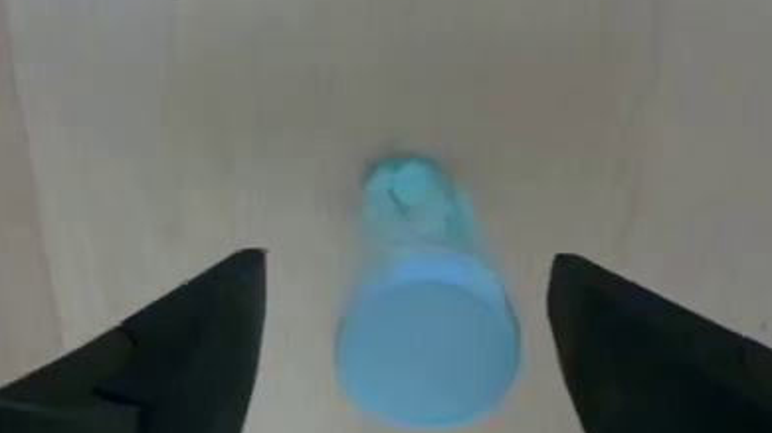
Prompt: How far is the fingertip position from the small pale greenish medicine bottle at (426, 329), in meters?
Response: I estimate 0.021 meters.

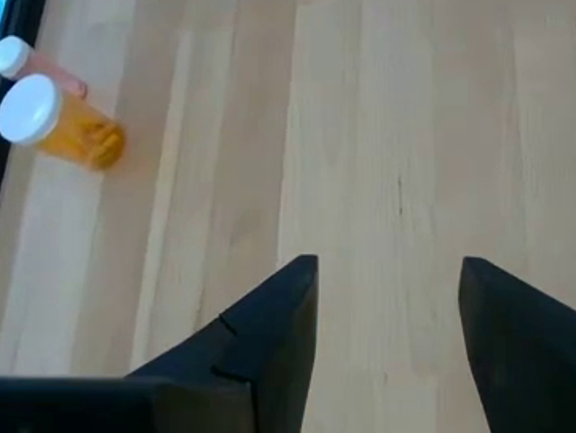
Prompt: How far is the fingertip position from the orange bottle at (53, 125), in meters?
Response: I estimate 0.283 meters.

